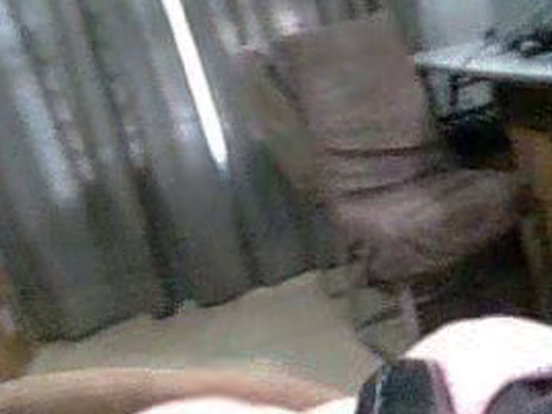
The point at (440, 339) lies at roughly 0.11 metres from the camera.
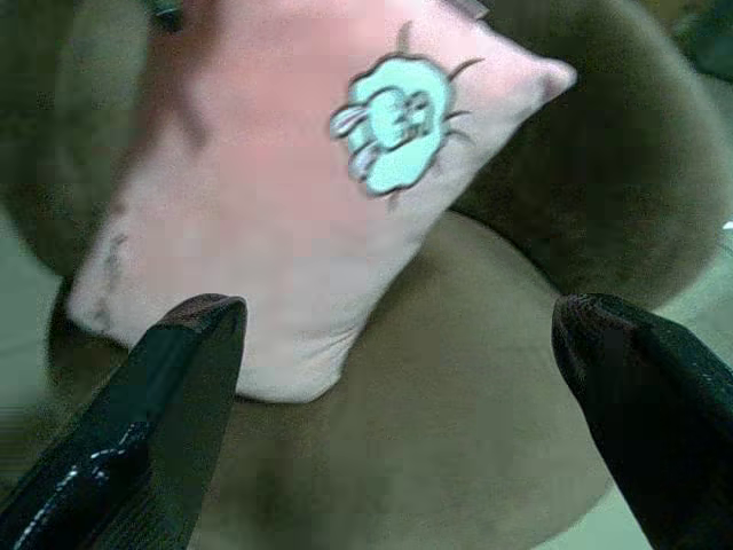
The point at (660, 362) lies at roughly 0.07 metres from the camera.
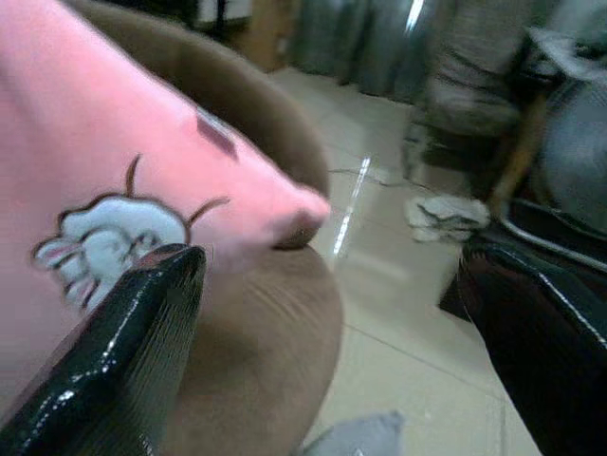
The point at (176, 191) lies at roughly 0.22 metres from the camera.
